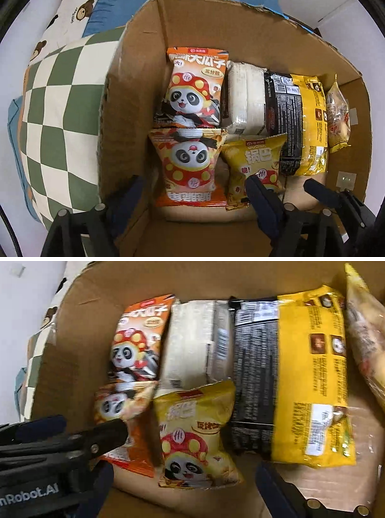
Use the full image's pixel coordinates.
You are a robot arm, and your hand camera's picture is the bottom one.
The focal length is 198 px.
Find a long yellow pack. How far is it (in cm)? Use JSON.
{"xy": [312, 383], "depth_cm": 11.5}
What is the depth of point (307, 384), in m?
0.117
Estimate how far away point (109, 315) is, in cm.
21.8
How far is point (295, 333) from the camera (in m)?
0.126
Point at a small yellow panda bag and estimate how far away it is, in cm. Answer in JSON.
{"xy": [194, 434], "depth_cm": 14.5}
